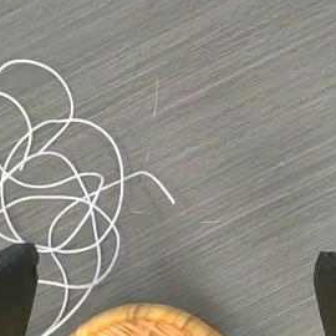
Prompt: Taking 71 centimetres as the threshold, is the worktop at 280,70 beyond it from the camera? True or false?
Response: False

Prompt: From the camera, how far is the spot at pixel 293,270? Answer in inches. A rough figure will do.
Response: 12 inches

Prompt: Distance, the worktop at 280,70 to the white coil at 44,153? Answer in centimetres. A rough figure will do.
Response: 17 centimetres

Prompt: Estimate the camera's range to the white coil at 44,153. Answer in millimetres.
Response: 308 millimetres

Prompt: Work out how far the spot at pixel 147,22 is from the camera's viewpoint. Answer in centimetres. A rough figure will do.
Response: 36 centimetres

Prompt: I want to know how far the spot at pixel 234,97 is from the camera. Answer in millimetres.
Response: 335 millimetres

